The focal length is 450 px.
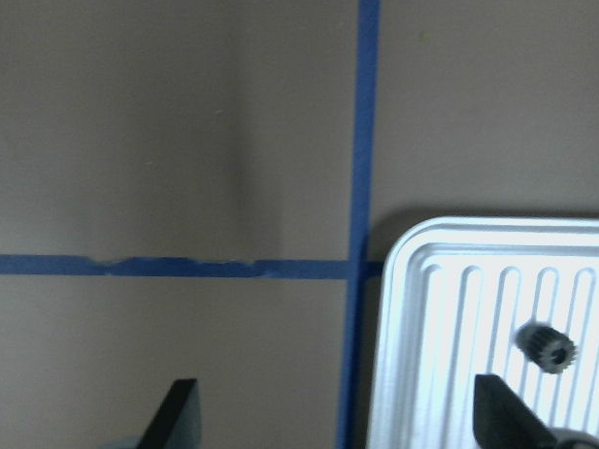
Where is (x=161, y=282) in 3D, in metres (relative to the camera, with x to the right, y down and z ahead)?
(-0.070, 0.030, 0.231)

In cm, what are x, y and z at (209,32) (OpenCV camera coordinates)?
(-4.2, -9.0, 21.0)

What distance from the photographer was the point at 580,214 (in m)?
0.234

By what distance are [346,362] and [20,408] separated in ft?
0.573

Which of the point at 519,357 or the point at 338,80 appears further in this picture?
the point at 519,357

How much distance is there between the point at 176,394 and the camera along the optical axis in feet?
0.439

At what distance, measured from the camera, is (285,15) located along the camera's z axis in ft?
0.690

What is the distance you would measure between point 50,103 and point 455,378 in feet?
0.816

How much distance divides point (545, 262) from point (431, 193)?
7.2cm

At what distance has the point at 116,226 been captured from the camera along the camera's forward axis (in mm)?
224

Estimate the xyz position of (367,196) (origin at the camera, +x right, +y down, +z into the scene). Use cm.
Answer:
(3.4, -1.4, 22.8)

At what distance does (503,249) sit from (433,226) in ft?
0.130

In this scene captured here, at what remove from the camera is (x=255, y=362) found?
0.241m

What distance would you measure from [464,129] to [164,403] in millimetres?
182

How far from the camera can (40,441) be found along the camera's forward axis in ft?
0.794

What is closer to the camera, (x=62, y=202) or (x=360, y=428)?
(x=62, y=202)

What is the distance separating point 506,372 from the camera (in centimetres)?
24.6

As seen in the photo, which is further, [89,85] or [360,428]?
[360,428]

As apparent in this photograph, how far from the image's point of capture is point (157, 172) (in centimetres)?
22.1

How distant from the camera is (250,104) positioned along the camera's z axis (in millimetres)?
217

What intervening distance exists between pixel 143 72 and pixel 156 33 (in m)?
0.019
